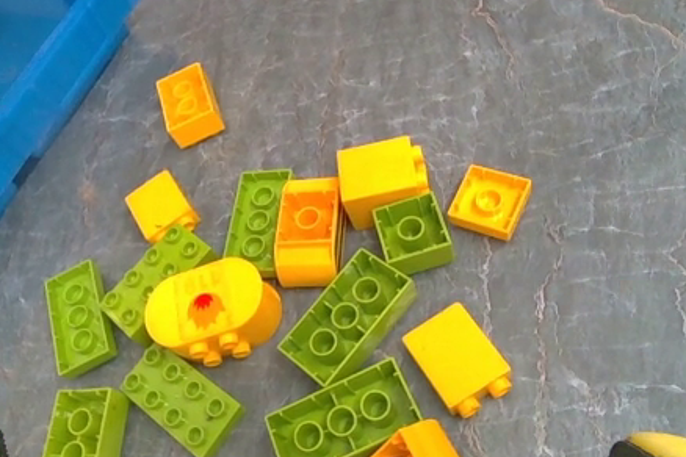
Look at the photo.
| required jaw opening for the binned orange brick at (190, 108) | 3.5 cm. |
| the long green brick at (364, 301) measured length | 6.4 cm. |
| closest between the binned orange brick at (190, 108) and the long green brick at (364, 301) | The long green brick. |
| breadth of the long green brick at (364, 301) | 3.6 cm. |
